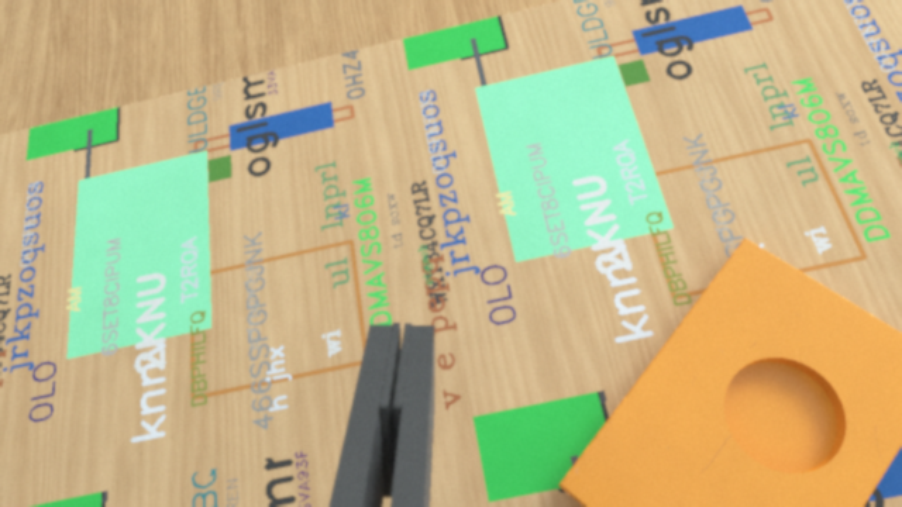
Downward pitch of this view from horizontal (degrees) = 67
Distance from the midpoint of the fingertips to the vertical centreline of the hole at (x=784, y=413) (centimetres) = 9.5
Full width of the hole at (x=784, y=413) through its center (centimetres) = 3.2
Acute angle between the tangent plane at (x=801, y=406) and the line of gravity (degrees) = 90
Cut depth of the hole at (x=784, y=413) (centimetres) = 0.6
